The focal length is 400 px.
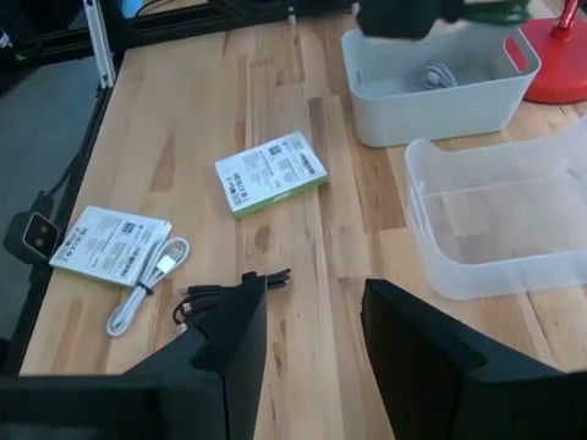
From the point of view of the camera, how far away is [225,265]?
42.1 centimetres

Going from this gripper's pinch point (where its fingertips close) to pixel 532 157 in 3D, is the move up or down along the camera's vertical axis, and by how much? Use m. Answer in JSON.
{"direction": "up", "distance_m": 0.085}

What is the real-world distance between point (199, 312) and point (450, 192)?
0.293m

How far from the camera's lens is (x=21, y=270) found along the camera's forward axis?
463mm

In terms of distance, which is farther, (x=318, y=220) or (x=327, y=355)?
(x=318, y=220)

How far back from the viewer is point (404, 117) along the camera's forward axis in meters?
0.444

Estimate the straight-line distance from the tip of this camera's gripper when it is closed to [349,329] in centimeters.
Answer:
27.2

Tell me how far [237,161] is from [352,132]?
0.497 ft

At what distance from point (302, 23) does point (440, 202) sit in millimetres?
428

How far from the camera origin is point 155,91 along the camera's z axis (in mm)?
626

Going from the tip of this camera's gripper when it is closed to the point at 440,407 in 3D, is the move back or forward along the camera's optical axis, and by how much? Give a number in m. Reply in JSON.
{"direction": "back", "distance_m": 0.045}

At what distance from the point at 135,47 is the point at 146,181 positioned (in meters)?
0.350

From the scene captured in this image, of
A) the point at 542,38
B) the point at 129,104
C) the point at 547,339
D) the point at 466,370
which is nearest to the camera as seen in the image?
the point at 466,370

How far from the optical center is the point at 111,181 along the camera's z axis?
51.8cm

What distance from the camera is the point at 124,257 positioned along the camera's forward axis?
0.425m

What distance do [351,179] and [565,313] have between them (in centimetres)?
24.3

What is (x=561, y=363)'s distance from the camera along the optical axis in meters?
0.326

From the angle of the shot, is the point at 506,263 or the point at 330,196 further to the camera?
the point at 330,196

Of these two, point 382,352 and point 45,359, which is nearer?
point 382,352

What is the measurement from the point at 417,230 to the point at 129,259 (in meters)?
0.302

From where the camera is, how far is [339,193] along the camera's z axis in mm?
455

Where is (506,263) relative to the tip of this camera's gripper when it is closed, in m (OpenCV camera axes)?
(0.153, 0.014, 0.192)

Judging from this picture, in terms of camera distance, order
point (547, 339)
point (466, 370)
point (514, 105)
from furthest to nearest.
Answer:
point (514, 105), point (547, 339), point (466, 370)

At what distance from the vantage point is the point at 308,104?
55.3 cm

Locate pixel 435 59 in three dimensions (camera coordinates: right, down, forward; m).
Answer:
(0.190, -0.215, 0.533)

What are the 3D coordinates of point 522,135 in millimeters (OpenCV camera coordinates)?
(266, -99, 467)

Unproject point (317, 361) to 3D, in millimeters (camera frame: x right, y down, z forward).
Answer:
(21, 126, 352)
